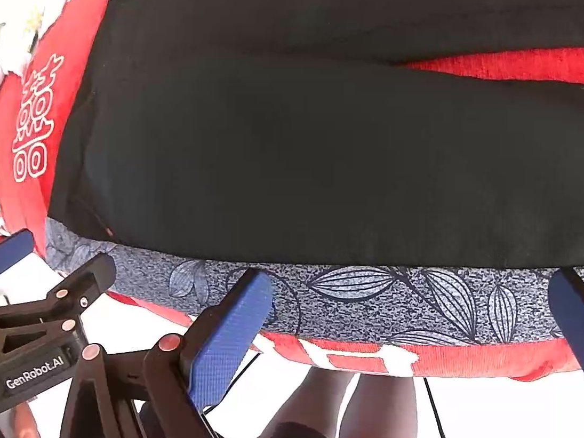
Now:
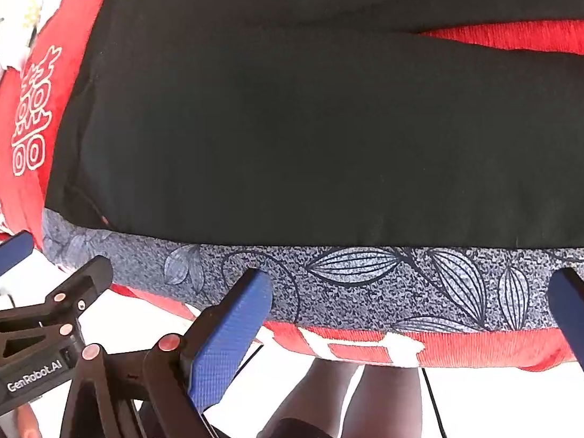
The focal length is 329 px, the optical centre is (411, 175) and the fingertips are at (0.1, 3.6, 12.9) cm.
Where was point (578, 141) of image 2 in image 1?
[564, 168]
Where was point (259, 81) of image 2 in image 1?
[257, 104]
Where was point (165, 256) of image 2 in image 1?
[170, 270]
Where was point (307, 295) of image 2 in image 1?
[308, 309]
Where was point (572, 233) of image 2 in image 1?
[556, 254]
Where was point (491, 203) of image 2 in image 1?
[480, 226]
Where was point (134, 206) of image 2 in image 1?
[137, 217]
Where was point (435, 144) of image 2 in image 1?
[427, 171]
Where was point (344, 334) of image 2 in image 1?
[342, 345]
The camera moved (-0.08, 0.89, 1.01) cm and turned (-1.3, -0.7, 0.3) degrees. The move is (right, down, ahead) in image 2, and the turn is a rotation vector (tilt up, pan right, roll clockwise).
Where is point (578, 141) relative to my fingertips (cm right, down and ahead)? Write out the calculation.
Match in image 1: (564, 168)
Lens distortion: too large to triangulate
Depth by eye ≈ 14.5 cm
Right of the camera ≈ 8.2 cm
Down from the camera ≈ -1.7 cm
Offset = (right, down, depth) − fingertips = (8.2, -1.7, 14.5) − (0.1, 3.6, 12.9) = (8.1, -5.3, 1.6) cm
Is that point where the fingertips would close? no
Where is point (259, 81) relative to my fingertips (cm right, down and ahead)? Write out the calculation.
Match in image 1: (257, 104)
Lens distortion: too large to triangulate
Depth by eye ≈ 16.0 cm
Right of the camera ≈ -8.2 cm
Down from the camera ≈ -5.1 cm
Offset = (right, down, depth) − fingertips = (-8.2, -5.1, 16.0) − (0.1, 3.6, 12.9) = (-8.3, -8.7, 3.1) cm
Is that point where the fingertips would close? no
